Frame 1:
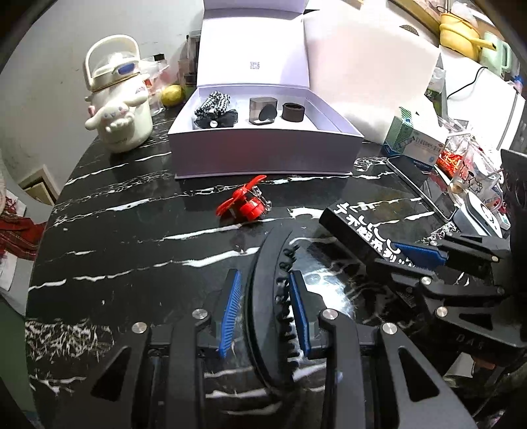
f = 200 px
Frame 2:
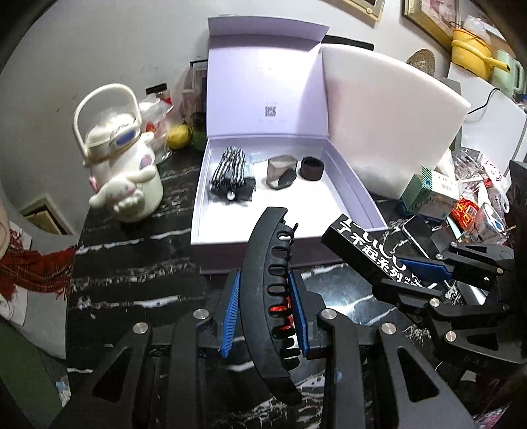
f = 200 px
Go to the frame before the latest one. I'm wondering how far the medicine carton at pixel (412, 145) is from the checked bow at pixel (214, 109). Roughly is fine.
Approx. 0.35 meters
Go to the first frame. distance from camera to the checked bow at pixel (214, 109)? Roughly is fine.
Approx. 0.27 meters
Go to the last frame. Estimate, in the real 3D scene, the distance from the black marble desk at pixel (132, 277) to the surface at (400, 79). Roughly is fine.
Approx. 0.46 meters
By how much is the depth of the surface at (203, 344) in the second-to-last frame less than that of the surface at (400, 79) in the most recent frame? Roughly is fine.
0.12 meters
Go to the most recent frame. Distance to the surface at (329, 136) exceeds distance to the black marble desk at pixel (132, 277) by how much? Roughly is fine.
Approx. 0.14 meters
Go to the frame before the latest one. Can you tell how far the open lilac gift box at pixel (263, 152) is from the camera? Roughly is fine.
Approx. 0.21 meters
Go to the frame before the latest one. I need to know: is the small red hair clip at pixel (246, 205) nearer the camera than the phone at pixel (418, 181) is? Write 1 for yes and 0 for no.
1
